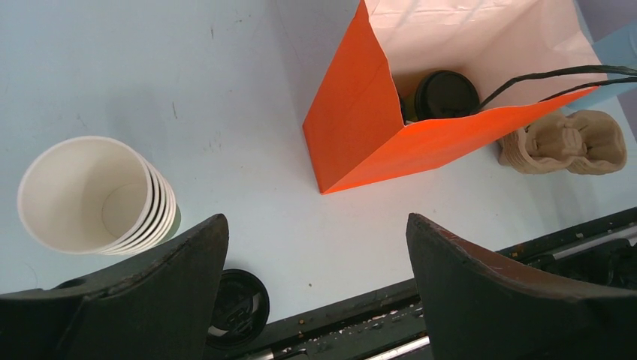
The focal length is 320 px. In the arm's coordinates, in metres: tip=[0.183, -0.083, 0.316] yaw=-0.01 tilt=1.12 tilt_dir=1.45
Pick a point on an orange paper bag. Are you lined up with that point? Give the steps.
Orange paper bag: pixel (494, 40)
Going straight down, the gripper lands at: (269, 243)
Gap right in the picture ≈ 0.244 m
Gap up in the picture ≈ 0.229 m
Picture right, in the arm's axes = (cos(yaw), sin(yaw)) = (cos(-0.01), sin(-0.01)) = (1.000, -0.010)
Picture up, in the arm's axes = (-sin(yaw), cos(yaw)) = (0.010, 1.000)
Move = gap right × picture right + gap up × picture up = 0.244 × (1.000, -0.010) + 0.229 × (0.010, 1.000) = (0.246, 0.227) m
Goal = tip + move = (0.183, -0.083) + (0.246, 0.227) = (0.429, 0.144) m
Length of the move = √(0.246² + 0.227²) = 0.335 m
Lined up (within 0.02 m)? 0.335 ≥ 0.02, so no
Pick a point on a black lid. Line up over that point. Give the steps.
Black lid: pixel (445, 99)
Going straight down, the gripper lands at: (269, 243)
Gap right in the picture ≈ 0.199 m
Gap up in the picture ≈ 0.170 m
Picture right, in the arm's axes = (cos(yaw), sin(yaw)) = (cos(-0.01), sin(-0.01)) = (1.000, -0.010)
Picture up, in the arm's axes = (-sin(yaw), cos(yaw)) = (0.010, 1.000)
Move = gap right × picture right + gap up × picture up = 0.199 × (1.000, -0.010) + 0.170 × (0.010, 1.000) = (0.201, 0.168) m
Goal = tip + move = (0.183, -0.083) + (0.201, 0.168) = (0.384, 0.085) m
Length of the move = √(0.201² + 0.168²) = 0.262 m
Lined up to begin with (within 0.02 m)? 0.262 ≥ 0.02, so no
